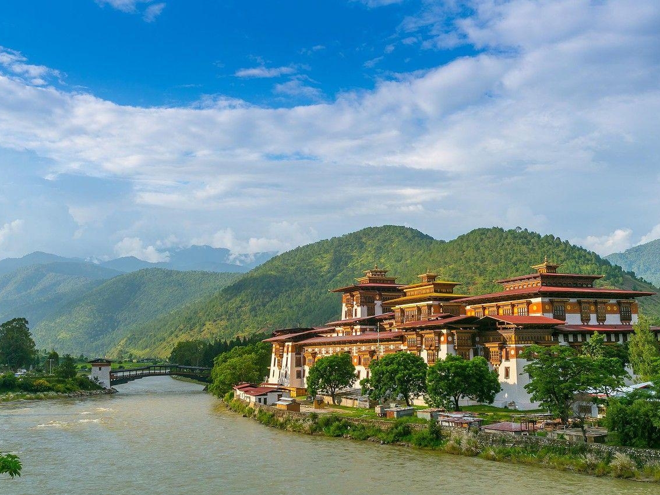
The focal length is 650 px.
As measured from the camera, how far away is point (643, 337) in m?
60.3

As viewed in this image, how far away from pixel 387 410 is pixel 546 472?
711 inches

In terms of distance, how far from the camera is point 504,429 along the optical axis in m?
43.9

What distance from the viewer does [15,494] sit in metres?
37.3

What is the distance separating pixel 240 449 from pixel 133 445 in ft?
32.7

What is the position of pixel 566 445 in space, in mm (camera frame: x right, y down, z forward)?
(14523, 12188, 40275)

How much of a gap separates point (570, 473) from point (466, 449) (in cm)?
775

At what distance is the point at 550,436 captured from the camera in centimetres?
4240

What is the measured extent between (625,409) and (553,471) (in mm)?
5616

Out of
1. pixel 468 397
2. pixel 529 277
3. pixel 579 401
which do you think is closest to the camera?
pixel 579 401

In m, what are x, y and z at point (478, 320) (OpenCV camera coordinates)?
(14.30, 7.05, 63.12)

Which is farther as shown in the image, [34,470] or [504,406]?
[504,406]

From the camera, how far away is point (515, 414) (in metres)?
54.2

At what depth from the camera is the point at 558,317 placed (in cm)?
6734

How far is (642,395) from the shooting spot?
3898 centimetres

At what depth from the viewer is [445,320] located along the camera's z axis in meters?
63.2

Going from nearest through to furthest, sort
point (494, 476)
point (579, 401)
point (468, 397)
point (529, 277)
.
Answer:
point (494, 476)
point (579, 401)
point (468, 397)
point (529, 277)

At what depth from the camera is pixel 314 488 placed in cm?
3784

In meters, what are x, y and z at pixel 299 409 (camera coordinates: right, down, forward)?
(-3.02, 16.19, 65.30)

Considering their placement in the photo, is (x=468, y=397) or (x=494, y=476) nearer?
(x=494, y=476)

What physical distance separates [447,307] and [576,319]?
45.2 feet

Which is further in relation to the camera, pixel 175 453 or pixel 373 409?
pixel 373 409

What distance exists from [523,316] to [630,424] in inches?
1067
